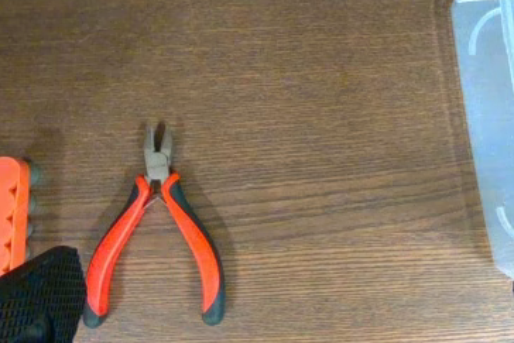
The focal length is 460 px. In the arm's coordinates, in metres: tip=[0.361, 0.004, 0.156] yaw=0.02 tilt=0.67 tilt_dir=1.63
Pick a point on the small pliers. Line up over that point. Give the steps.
Small pliers: pixel (158, 175)
Where the gripper would land: (309, 229)
Error right in the image: about -0.084 m
Error up in the image: about 0.029 m
Image right, in the arm's axes = (cos(yaw), sin(yaw)) = (cos(0.02), sin(0.02)) = (1.000, 0.020)
Image up, in the arm's axes = (-sin(yaw), cos(yaw)) = (-0.020, 1.000)
Move = error right * image right + error up * image up = -0.084 * (1.000, 0.020) + 0.029 * (-0.020, 1.000) = (-0.085, 0.027) m
New position = tip + move = (0.361, 0.004) + (-0.085, 0.027) = (0.276, 0.031) m
Distance to move = sqrt((-0.085)^2 + 0.027^2) = 0.089 m
Already lined up (within 0.02 m)? 0.089 >= 0.02, so no
